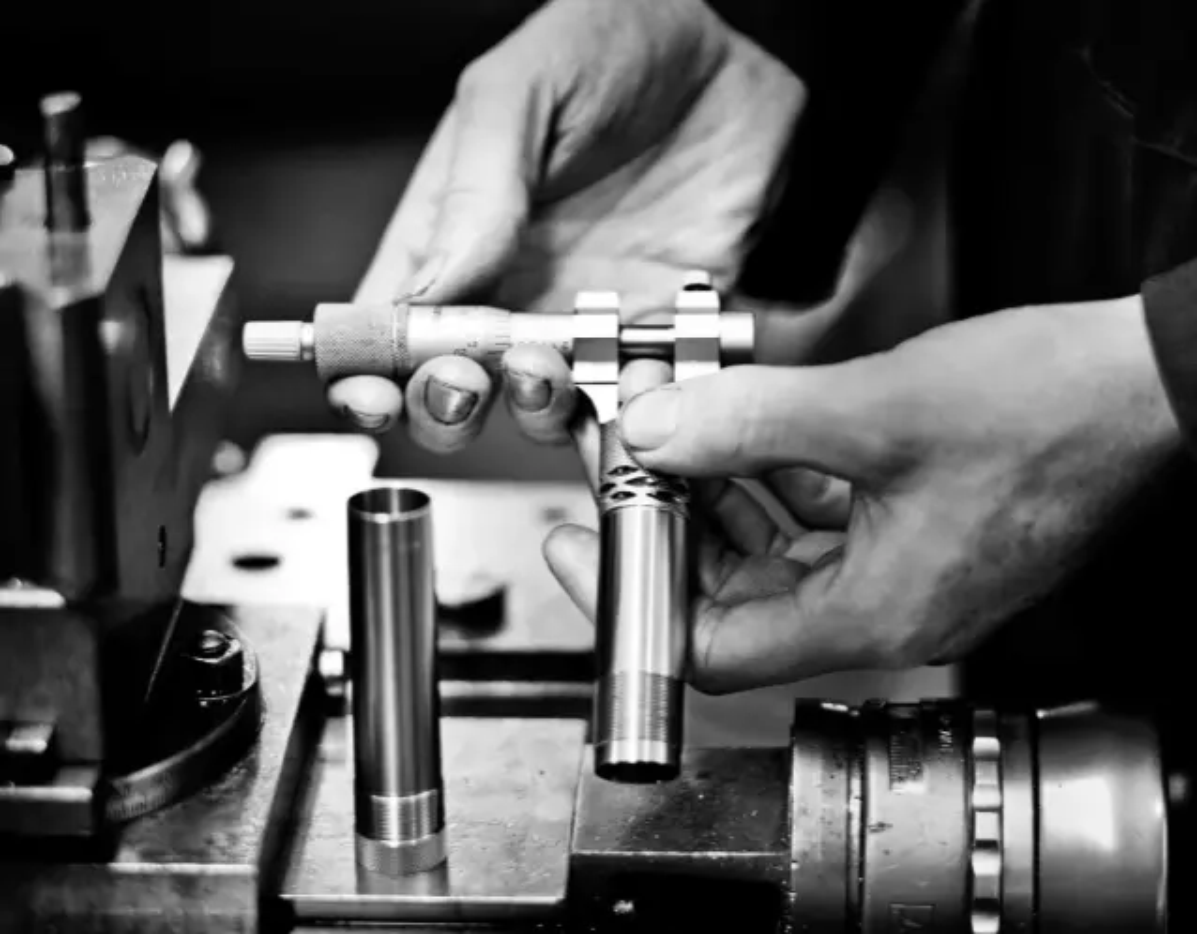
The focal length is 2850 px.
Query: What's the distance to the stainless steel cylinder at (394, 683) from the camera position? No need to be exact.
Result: 27 inches
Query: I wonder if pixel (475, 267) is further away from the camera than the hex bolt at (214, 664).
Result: Yep
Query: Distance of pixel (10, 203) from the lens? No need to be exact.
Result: 27 inches
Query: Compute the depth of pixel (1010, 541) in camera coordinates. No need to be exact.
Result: 29 inches
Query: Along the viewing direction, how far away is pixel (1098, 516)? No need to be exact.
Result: 29 inches
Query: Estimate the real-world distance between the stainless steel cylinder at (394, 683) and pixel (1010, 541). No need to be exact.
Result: 6 inches
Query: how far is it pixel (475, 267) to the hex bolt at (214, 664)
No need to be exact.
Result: 7 inches
